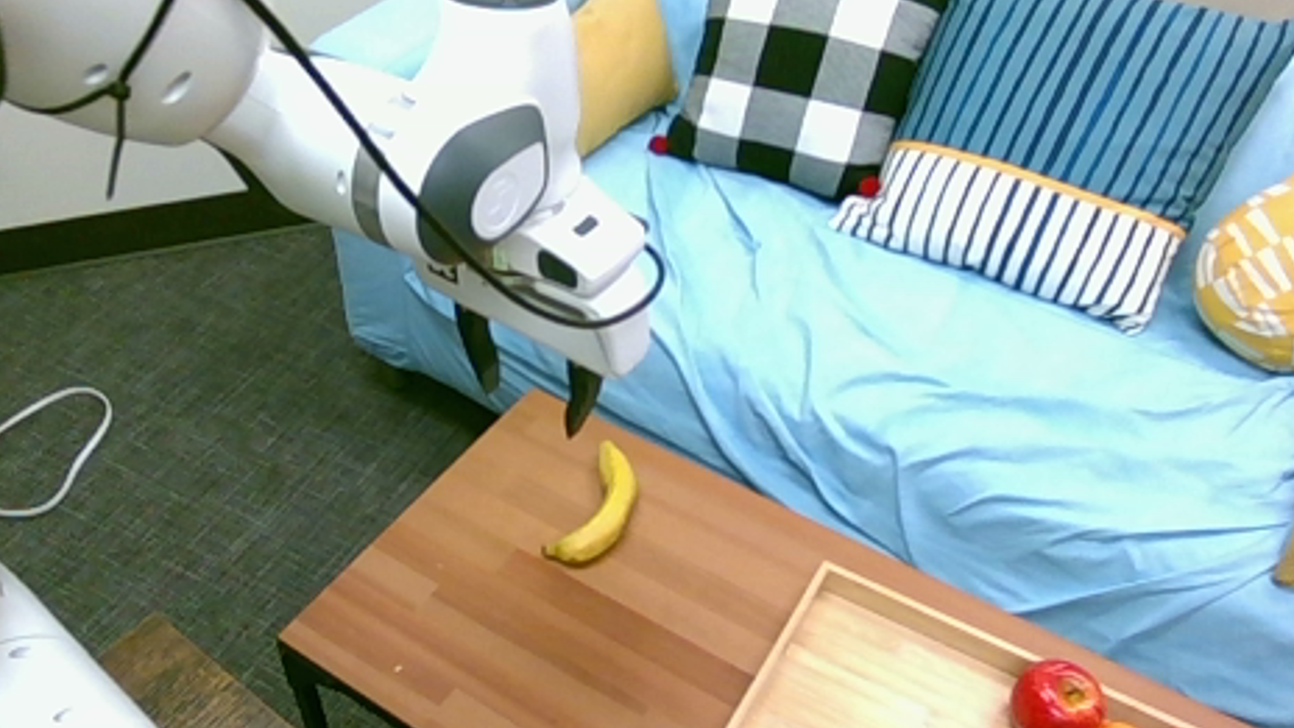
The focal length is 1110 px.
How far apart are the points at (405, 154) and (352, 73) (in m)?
0.08
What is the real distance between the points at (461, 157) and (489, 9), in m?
0.10
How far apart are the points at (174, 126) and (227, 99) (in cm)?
3.2
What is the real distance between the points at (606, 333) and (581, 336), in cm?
3.2
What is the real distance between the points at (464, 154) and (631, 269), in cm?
18.2
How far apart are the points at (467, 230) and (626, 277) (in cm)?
15.5
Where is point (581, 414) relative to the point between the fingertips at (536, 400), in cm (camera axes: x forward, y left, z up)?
-3.6, -3.5, -1.3
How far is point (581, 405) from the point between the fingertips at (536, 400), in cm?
5.9
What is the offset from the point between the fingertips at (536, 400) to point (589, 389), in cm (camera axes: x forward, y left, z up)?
-5.4, -4.0, 0.5
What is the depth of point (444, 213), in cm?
63.4
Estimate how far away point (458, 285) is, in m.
0.86
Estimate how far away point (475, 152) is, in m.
0.63
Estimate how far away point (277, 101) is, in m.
0.65
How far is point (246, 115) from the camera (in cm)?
47.5
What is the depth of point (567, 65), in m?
0.69
